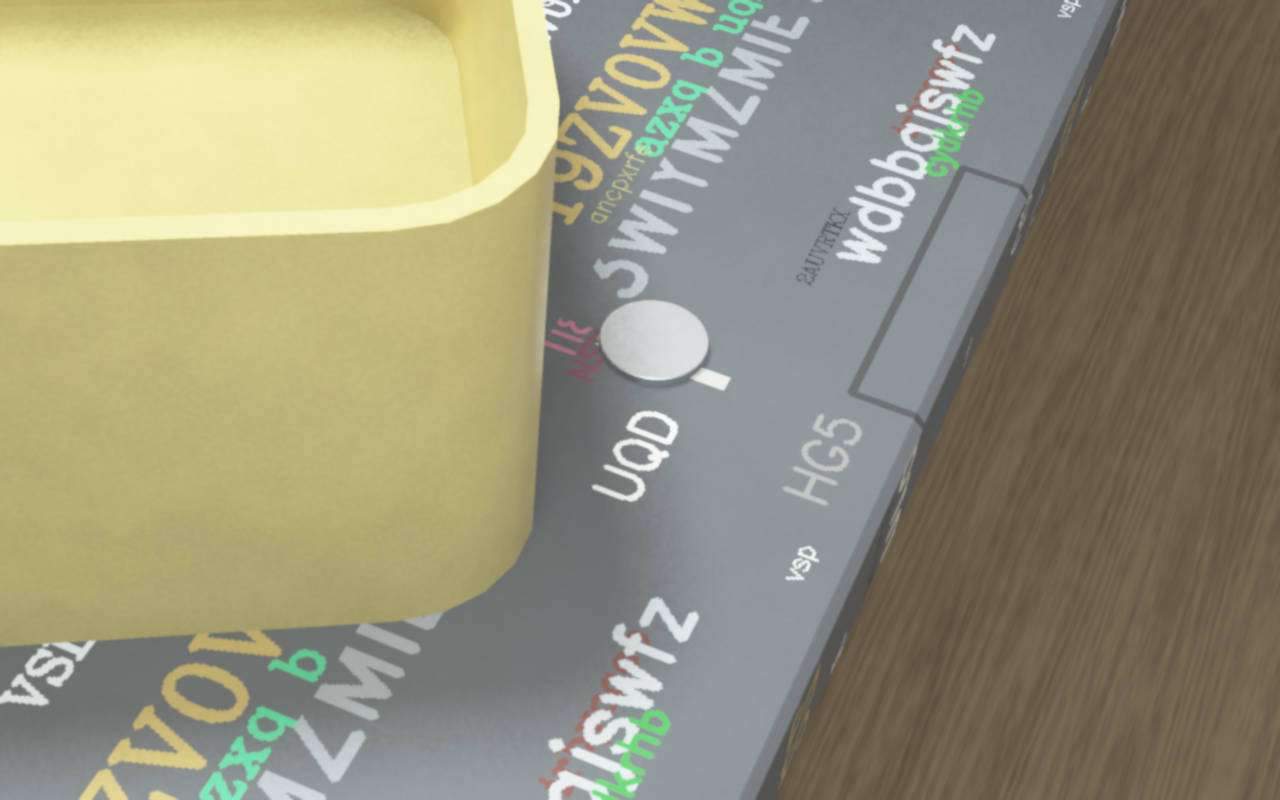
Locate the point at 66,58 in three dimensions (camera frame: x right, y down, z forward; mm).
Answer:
(-112, -67, 418)

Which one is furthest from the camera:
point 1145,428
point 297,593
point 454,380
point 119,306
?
point 1145,428

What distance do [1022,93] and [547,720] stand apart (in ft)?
0.602

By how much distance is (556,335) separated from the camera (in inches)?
15.03

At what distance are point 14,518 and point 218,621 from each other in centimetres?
3.9

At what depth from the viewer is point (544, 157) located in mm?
287

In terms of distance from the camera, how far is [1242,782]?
107.9cm

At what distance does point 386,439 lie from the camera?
0.305 metres

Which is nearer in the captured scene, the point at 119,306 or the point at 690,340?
the point at 119,306

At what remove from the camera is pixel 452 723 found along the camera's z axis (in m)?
0.325

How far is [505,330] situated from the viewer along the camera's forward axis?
0.987 ft

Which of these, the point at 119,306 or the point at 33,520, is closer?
the point at 119,306

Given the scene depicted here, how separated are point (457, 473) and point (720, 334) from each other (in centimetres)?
8.4

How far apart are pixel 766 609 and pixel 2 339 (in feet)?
0.423

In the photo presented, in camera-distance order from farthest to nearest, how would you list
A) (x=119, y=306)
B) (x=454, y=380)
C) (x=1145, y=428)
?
(x=1145, y=428), (x=454, y=380), (x=119, y=306)

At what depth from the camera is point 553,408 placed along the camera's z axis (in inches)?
14.56

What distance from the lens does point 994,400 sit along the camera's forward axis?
1.245 m

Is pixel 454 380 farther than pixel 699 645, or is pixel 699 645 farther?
pixel 699 645

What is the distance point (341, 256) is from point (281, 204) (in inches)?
4.81

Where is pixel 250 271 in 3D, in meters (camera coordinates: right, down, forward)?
(-0.050, -0.017, 0.277)

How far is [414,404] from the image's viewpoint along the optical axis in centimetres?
30.1

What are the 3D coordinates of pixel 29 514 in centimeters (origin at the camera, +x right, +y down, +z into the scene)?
(-8.7, 1.6, 30.6)

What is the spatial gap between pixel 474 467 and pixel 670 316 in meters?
0.078
